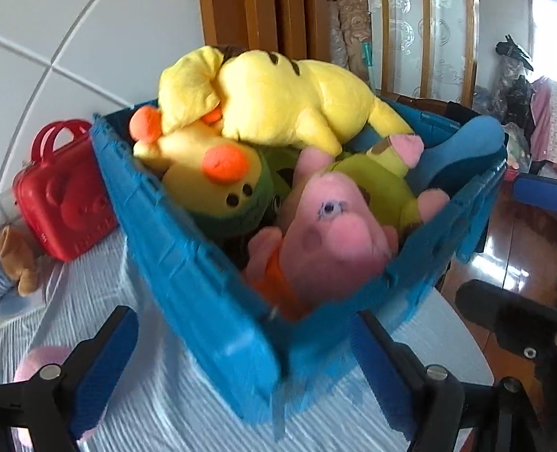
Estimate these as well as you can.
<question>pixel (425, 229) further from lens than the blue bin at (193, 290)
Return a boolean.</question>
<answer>true</answer>
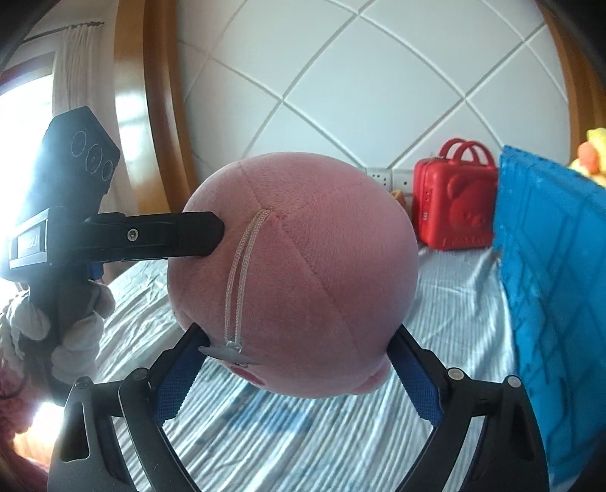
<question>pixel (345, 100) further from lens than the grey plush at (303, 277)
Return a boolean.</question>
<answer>true</answer>
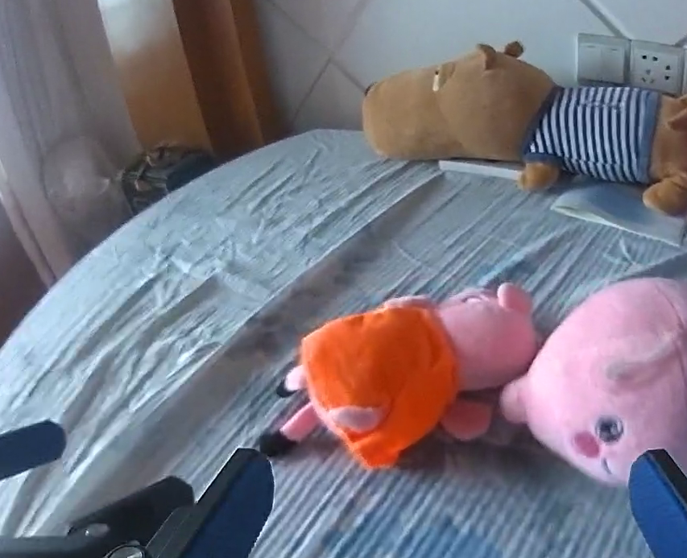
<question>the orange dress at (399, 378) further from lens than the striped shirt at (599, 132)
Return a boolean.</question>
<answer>false</answer>
